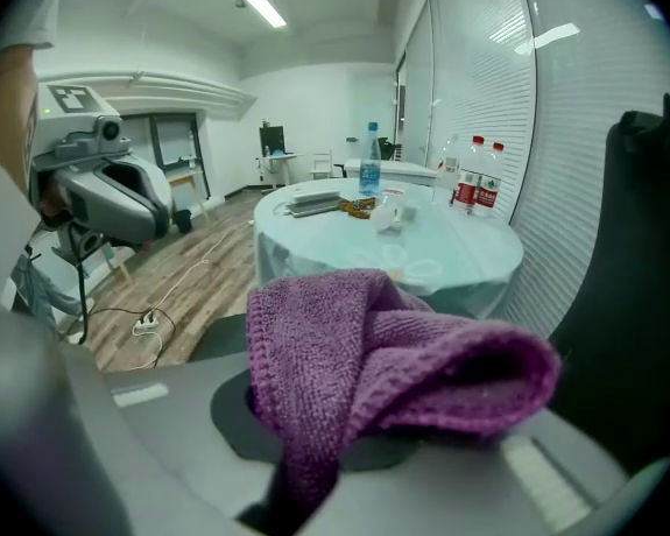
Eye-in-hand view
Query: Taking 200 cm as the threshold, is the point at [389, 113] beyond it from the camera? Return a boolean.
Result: True
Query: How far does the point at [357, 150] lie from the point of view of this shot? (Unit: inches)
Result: 117.9 in or so.
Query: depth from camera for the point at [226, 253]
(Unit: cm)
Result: Maybe 165.5 cm.
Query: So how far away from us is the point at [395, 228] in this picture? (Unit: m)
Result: Maybe 0.352 m.
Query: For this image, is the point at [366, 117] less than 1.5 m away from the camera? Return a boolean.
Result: False
